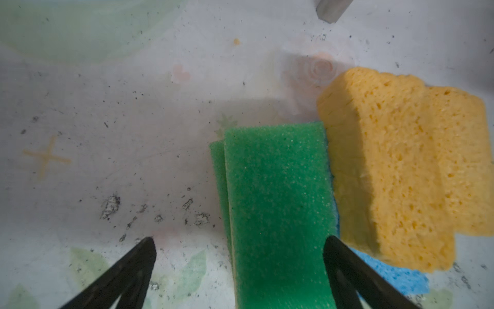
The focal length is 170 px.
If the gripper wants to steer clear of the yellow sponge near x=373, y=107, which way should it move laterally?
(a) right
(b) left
b
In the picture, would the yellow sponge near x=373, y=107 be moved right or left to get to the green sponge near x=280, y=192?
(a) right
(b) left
b
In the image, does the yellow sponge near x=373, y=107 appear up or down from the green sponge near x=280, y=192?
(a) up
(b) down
a
